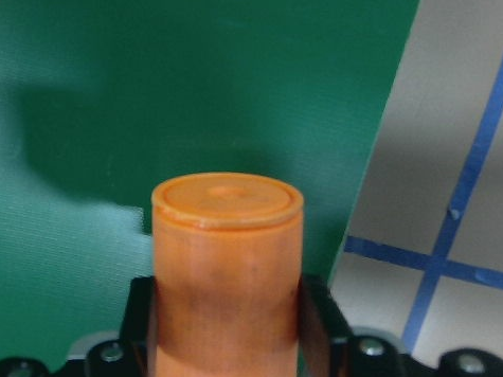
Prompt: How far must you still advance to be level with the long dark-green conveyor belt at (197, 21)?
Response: Around 29 mm forward.

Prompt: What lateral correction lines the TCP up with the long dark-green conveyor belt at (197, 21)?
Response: Close to 9 mm left.

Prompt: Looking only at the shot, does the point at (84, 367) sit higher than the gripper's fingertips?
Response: No.

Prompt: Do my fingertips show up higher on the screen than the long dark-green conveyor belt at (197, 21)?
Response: No.

